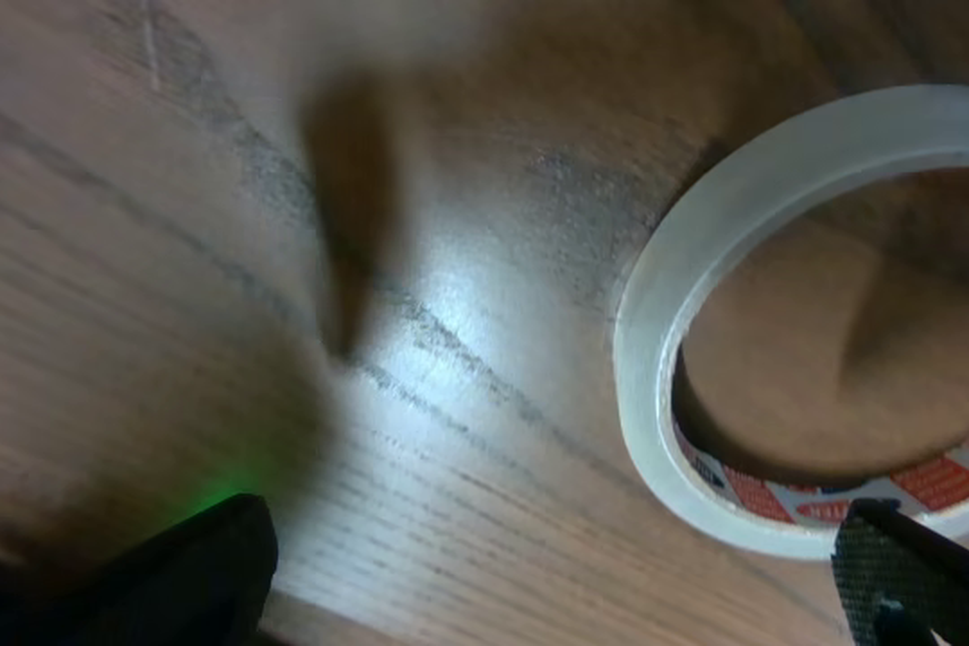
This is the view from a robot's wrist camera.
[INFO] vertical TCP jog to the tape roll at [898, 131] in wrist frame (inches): up 2.4
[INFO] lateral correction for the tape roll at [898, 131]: right
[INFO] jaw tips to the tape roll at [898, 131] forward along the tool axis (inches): 0.6
